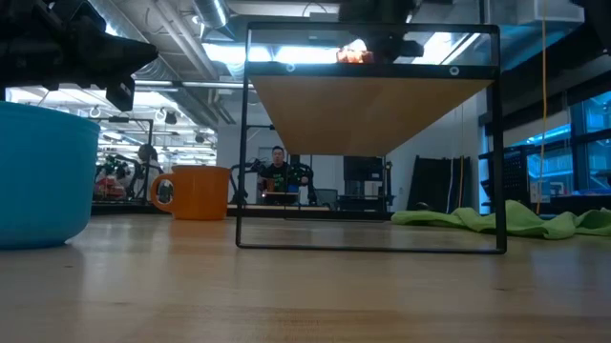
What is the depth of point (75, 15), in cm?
38.9
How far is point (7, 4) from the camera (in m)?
0.373
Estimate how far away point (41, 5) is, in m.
0.315
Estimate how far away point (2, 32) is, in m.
0.384
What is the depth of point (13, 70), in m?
0.366
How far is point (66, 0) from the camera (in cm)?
38.7
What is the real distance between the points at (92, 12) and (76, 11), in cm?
2.4
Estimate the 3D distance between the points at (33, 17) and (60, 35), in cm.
5.4
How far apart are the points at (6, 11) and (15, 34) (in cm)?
2.8
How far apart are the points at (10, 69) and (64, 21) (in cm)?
8.4
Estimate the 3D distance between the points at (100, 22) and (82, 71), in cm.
8.3
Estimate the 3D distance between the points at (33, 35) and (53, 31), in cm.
2.7
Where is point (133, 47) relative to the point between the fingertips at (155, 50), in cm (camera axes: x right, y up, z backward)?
-2.1, 0.0, 1.2
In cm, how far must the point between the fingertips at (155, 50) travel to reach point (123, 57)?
3.7
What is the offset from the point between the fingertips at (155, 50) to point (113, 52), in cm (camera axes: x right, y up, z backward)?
-3.9, -1.1, 2.2
